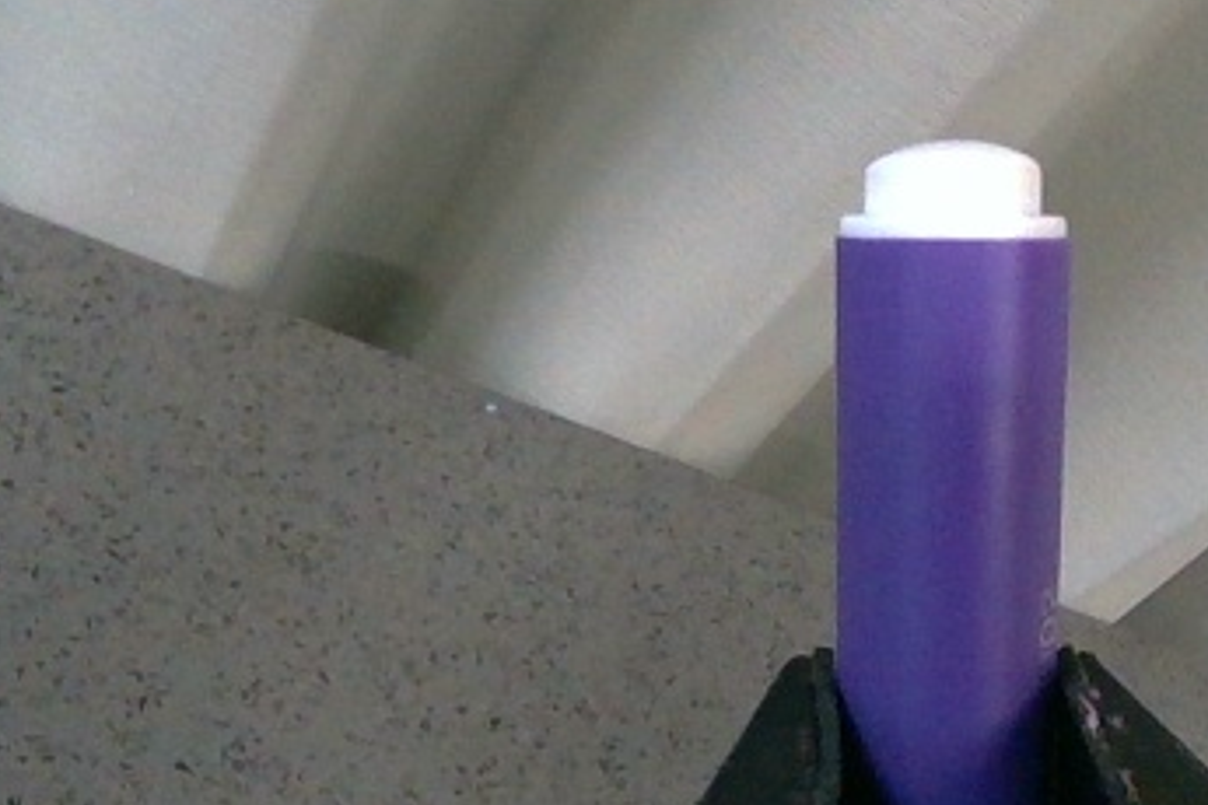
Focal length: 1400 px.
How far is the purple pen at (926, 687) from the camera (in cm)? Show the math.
True size ≈ 1.3 cm
Edge pixels: (843, 687), (1046, 688)
Apparent size = √((1046 − 843)² + (688 − 687)²) = 203 px
Distance from the camera = focal length × true size ÷ apparent size = 1400 × 1.3 ÷ 203 = 9.0 cm
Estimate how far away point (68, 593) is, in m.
0.27
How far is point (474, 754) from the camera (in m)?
0.30
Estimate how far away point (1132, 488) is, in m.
0.44
